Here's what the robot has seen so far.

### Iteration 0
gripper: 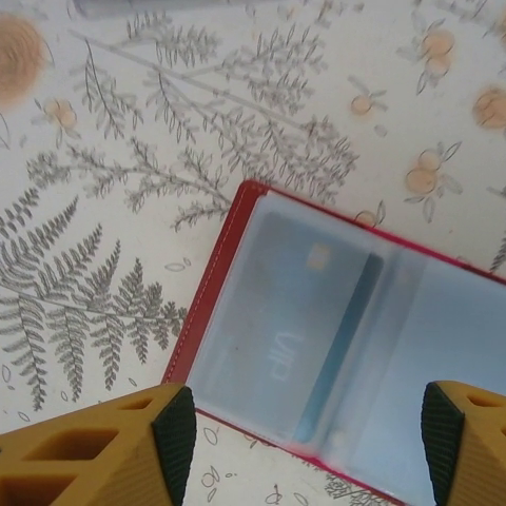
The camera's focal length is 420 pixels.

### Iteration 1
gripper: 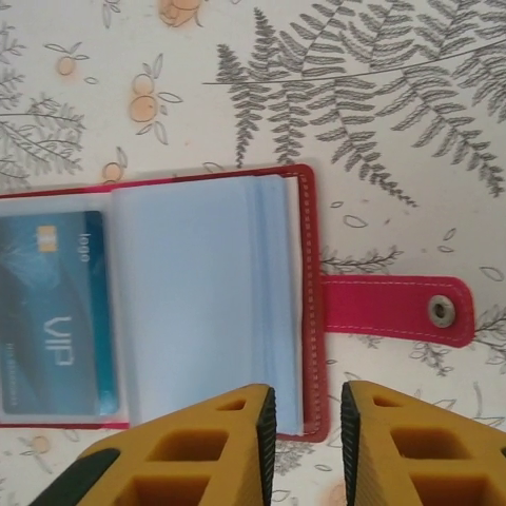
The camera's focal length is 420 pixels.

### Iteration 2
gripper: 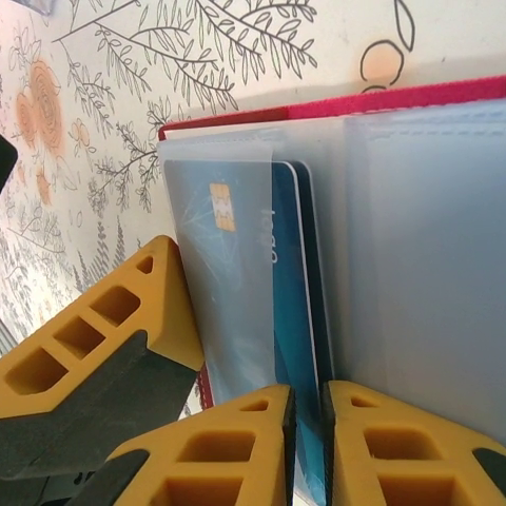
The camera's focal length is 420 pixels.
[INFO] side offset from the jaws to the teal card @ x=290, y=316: left: 0.4 cm
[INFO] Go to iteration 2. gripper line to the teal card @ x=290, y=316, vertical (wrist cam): up: 1.9 cm
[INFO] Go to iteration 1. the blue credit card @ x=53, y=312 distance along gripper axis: 7.6 cm
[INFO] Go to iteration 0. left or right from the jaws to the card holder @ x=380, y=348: right
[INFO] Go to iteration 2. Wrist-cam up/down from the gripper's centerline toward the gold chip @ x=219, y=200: up
